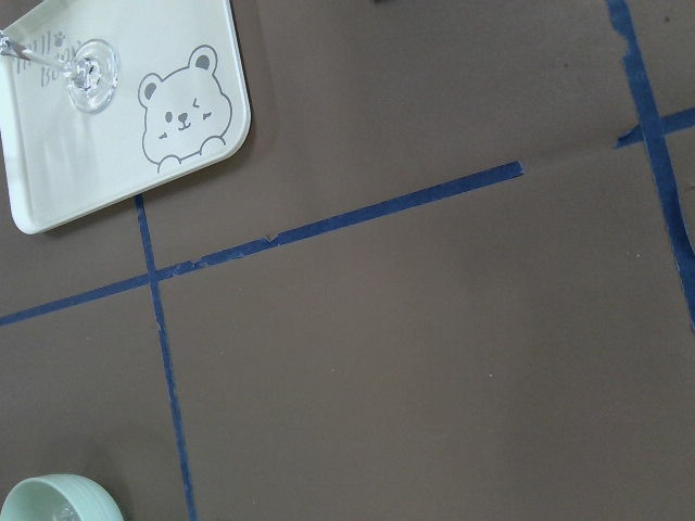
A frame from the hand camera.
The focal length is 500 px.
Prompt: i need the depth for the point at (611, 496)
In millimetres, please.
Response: 290 mm.

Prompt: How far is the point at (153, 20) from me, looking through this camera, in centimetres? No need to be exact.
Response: 45 cm.

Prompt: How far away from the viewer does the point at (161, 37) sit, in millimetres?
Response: 444 mm.

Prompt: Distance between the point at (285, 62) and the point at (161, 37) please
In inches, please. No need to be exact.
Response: 5 in.

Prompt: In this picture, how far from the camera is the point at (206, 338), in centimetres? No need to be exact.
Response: 42 cm.

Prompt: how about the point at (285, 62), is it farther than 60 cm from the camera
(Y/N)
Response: N.

